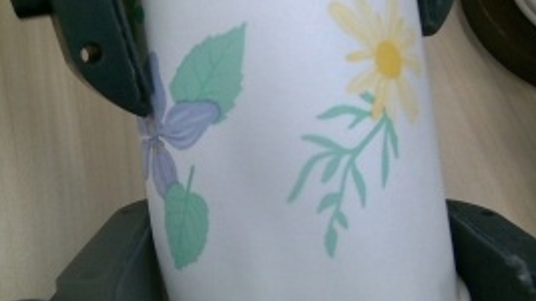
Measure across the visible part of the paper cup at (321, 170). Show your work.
Physical size ≈ 4.3 cm
Opposite edges: (148, 185), (438, 160)
Apparent size = √((438 − 148)² + (185 − 160)²) = 291 px
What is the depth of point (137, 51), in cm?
6.5
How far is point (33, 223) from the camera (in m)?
0.149
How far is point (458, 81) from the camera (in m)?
0.181
